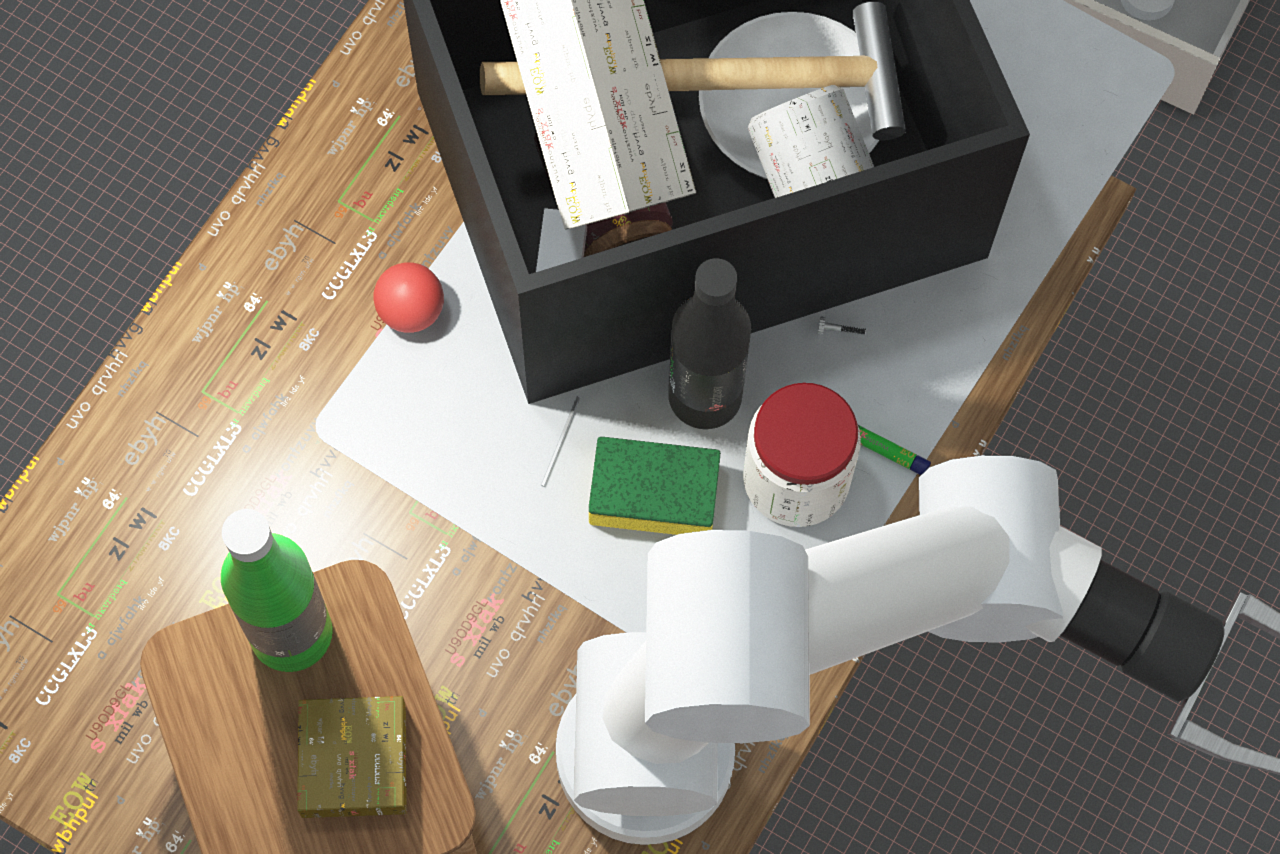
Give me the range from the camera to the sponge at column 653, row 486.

1.91 m

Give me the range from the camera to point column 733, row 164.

2.05 m

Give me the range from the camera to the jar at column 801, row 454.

1.84 m

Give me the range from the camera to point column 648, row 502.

1.91 m

